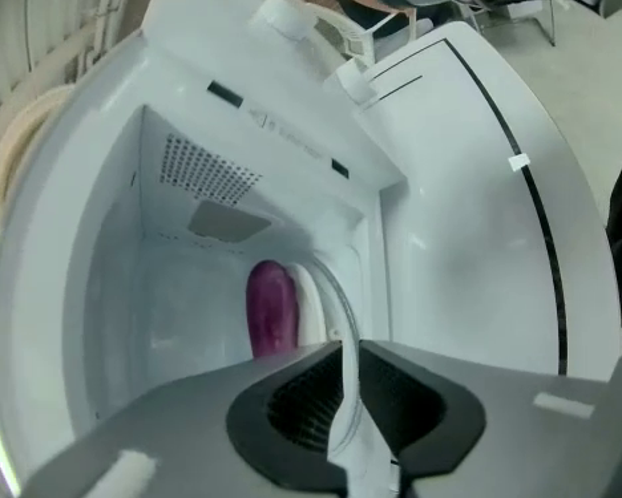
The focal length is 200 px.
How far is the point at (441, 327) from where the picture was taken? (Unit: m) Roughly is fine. about 0.13 m
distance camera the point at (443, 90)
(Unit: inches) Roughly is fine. about 7 in
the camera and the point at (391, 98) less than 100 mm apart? no
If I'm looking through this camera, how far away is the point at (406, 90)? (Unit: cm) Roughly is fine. about 21 cm
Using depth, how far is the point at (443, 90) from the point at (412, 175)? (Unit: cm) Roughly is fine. about 13 cm
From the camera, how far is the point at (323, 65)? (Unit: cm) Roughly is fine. about 11 cm
